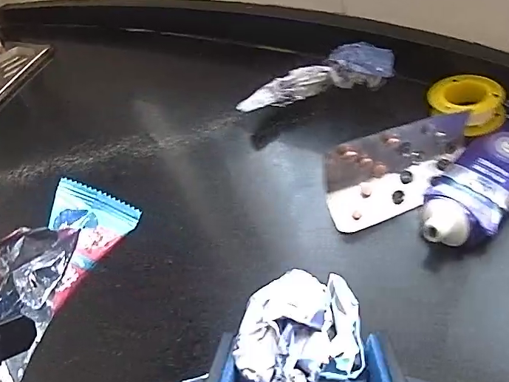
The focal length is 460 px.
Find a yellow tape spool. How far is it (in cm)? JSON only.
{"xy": [467, 95], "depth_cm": 32.1}
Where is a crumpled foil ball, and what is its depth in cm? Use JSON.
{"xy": [296, 350], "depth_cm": 11.6}
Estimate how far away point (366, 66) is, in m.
0.331
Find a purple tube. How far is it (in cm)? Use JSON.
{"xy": [488, 181], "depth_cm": 27.5}
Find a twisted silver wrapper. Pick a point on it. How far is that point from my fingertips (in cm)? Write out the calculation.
Where the fingertips would meet: at (309, 364), depth ≈ 12.9 cm
Twisted silver wrapper: at (315, 77), depth ≈ 34.2 cm
Forward = object depth - fingertip depth = 34.2 - 12.9 = 21.3 cm
Right of the fingertips ≈ 0.6 cm
Down from the fingertips ≈ -16.3 cm
Total distance = √(forward² + right² + down²) = √(21.3² + 0.6² + (-16.3)²) = 26.8 cm
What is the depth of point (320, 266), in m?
0.281
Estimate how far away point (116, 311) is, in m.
0.289
